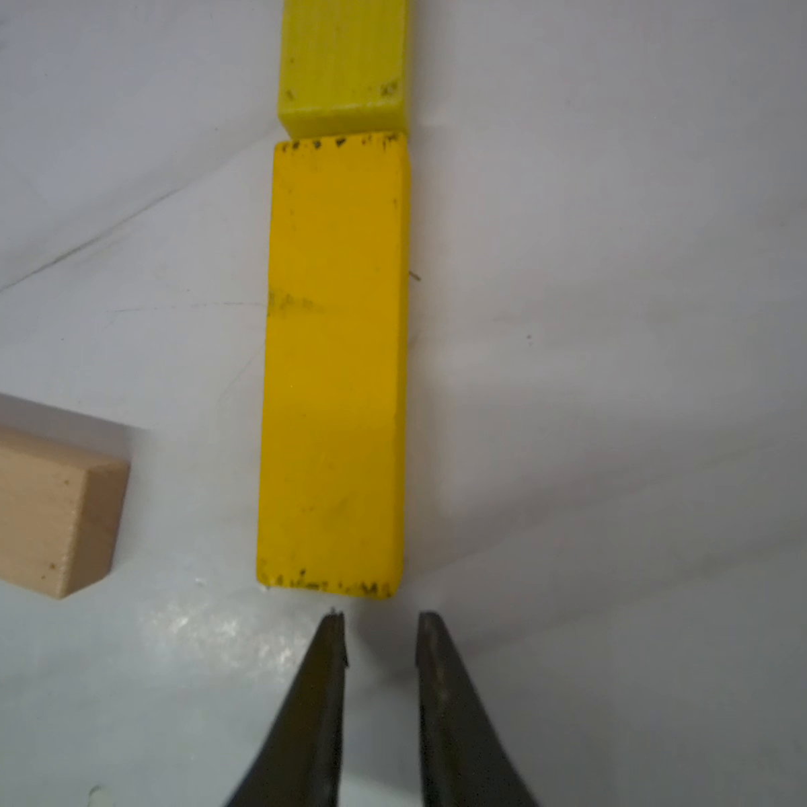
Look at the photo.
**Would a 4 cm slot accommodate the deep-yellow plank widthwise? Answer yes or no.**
Yes

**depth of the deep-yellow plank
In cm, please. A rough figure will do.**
9

